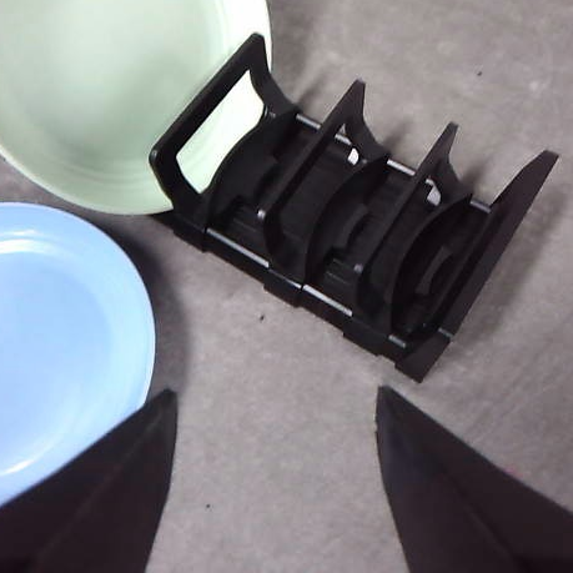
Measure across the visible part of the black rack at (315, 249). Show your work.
Physical size ≈ 17.7 cm
Edges: (196, 97), (491, 270)
Size in pixels = √((491 - 196)² + (270 - 97)²) = 342 px
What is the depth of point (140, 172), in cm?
34.1
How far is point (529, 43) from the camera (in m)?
0.419
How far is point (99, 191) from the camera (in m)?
0.317
